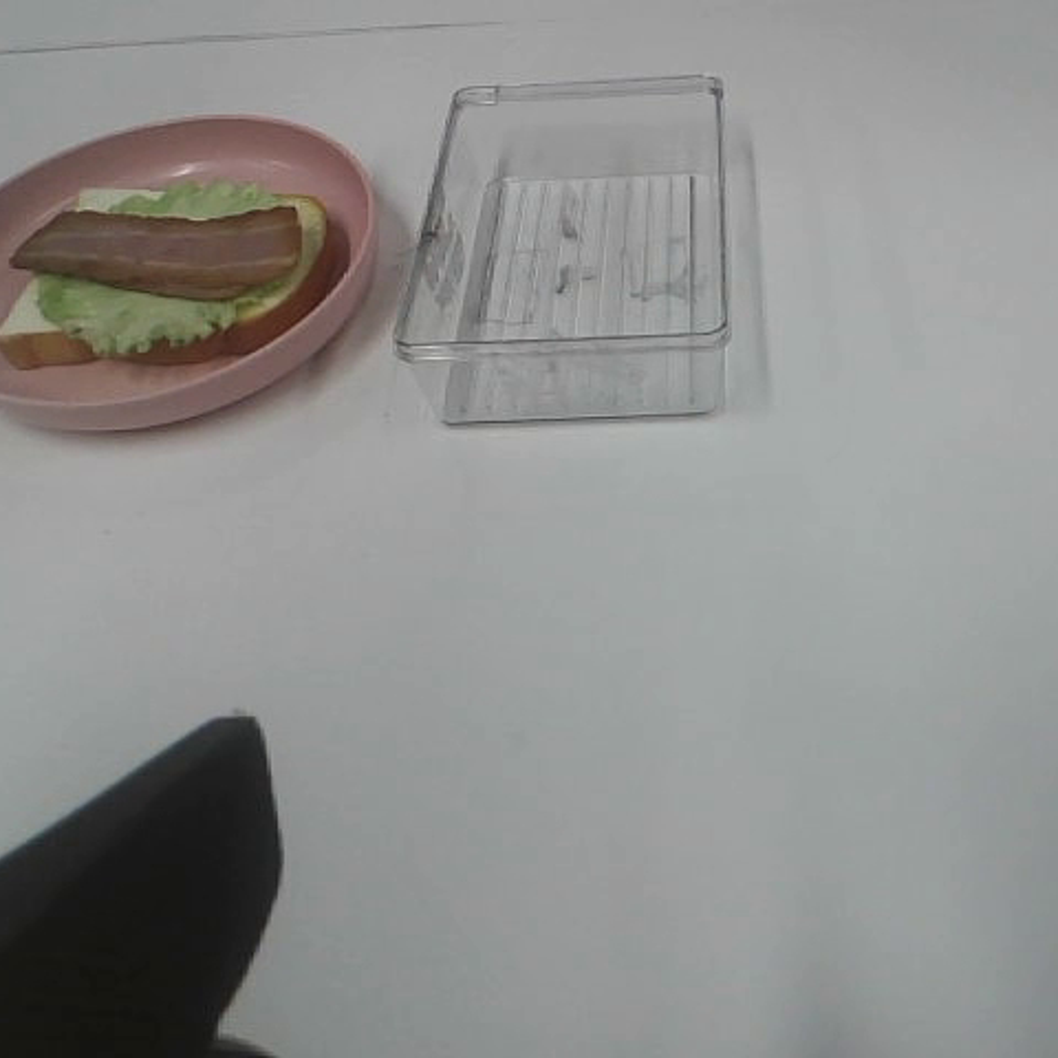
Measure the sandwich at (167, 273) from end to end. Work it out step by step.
Real size ≈ 13.1 cm
Edge pixels: (28, 281), (334, 265)
Size in the image = √((334 − 28)² + (281 − 265)²) = 306 px
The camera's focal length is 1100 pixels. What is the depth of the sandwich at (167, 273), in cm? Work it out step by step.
Depth = focal length × real size / size in the image = 1100 × 13.1 / 306 = 47.1 cm
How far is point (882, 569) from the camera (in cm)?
39.5
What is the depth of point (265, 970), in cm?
31.9
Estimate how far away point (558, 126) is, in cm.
55.8
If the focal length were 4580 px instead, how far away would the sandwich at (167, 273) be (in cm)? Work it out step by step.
Depth = focal length × real size / size in the image = 4580 × 13.1 / 306 = 196.1 cm
